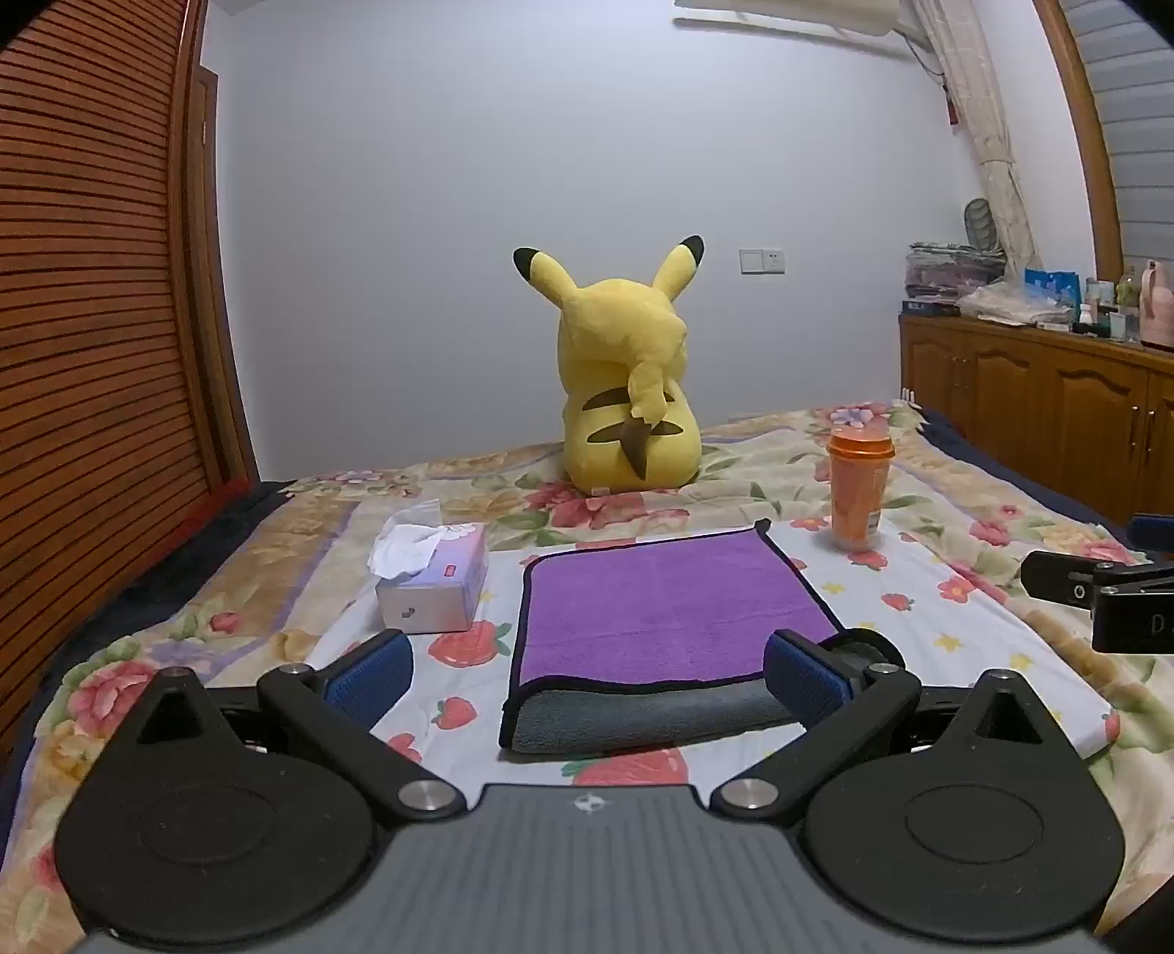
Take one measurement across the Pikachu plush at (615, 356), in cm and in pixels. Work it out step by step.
Physical size: about 35.0 cm
Opposite edges: (610, 279), (625, 490)
Size in pixels = sqrt((625 - 610)^2 + (490 - 279)^2) = 212 px
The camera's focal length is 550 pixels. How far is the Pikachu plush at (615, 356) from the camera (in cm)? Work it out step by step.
Distance = focal length * physical size / size in pixels = 550 * 35.0 / 212 = 90.8 cm
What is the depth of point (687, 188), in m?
1.648
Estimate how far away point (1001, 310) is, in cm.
125.4
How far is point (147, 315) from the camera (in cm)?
64.8
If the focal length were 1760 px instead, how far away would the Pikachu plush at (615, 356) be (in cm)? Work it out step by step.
Distance = focal length * physical size / size in pixels = 1760 * 35.0 / 212 = 290.6 cm
